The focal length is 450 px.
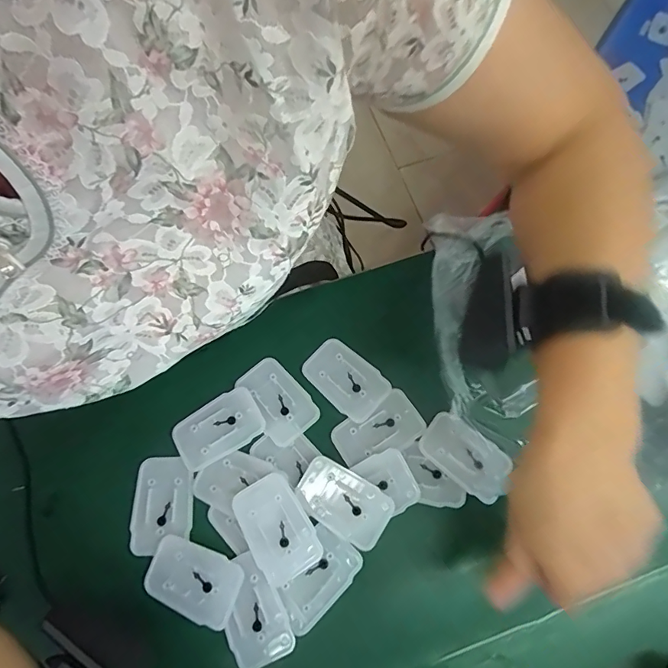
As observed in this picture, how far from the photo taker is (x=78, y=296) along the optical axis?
21.9 centimetres

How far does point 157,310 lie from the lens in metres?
0.245

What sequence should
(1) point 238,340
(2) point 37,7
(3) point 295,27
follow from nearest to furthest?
(2) point 37,7 → (3) point 295,27 → (1) point 238,340

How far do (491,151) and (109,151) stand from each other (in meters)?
0.207

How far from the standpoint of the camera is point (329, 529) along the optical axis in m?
0.334

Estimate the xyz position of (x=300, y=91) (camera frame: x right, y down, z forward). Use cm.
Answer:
(-1.3, -9.6, 17.7)

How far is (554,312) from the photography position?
0.240m

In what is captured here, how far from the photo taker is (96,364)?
245 millimetres

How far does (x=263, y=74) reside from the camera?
17.2 centimetres

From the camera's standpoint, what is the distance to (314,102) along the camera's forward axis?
180 mm

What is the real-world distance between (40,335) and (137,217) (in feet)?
0.248

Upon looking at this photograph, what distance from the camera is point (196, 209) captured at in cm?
21.3

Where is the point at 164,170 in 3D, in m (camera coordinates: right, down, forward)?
(-0.072, -0.070, 0.191)

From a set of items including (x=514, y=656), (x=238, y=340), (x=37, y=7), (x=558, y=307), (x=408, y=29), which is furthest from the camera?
(x=238, y=340)

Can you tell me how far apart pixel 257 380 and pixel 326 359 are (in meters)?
0.060

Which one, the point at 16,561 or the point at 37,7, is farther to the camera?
the point at 16,561

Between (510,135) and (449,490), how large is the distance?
0.250 meters

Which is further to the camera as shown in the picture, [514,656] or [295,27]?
[514,656]

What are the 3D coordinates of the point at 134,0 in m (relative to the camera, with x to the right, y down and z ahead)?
(-0.067, -0.113, 0.152)

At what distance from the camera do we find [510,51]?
0.230m

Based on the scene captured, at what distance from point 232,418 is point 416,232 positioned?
0.993 m

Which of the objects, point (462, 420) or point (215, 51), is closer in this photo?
point (215, 51)
